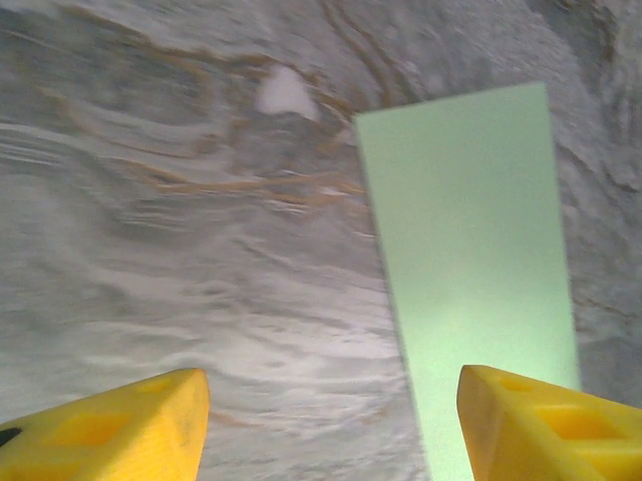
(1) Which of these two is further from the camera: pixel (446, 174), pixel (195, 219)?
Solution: Pixel (446, 174).
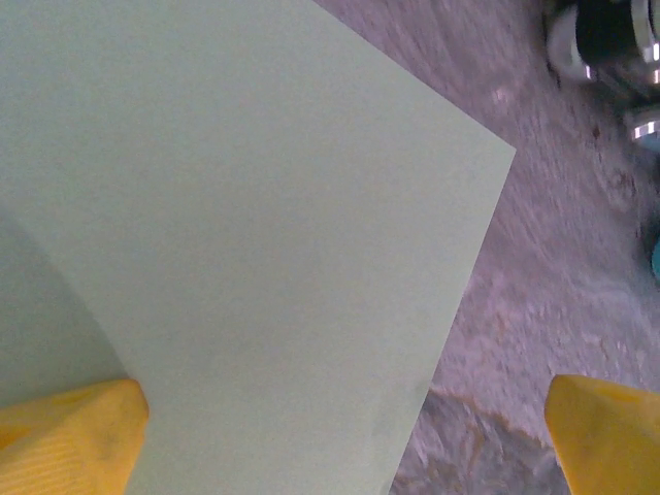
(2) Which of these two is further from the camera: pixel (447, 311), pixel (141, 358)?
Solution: Pixel (447, 311).
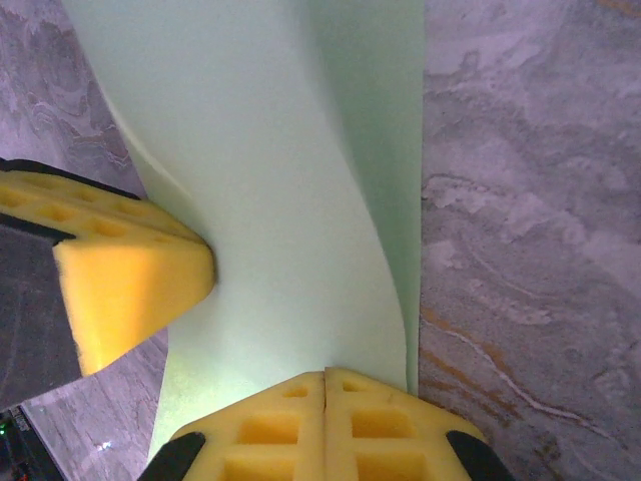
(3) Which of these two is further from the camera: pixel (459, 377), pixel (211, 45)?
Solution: Pixel (211, 45).
